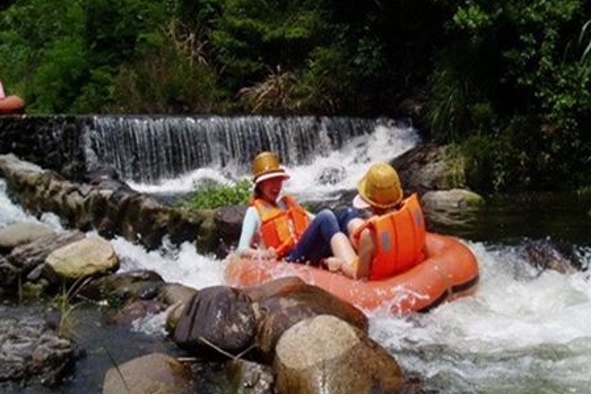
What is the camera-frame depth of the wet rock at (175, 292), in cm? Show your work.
Opposite edges: (159, 292), (195, 292)
True size parallel to the image plane ≈ 24.8 cm
Size in pixels = 195 - 159 = 36 px
Focal length ≈ 860 px
Distance from the camera = focal length × true size / size in pixels = 860 × 24.8 / 36 = 592.4 cm
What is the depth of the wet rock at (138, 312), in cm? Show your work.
Opposite edges: (112, 320), (159, 302)
True size parallel to the image plane ≈ 33.0 cm
Size in pixels = √((159 - 112)² + (320 - 302)²) = 50 px
Distance from the camera = focal length × true size / size in pixels = 860 × 33.0 / 50 = 567.6 cm
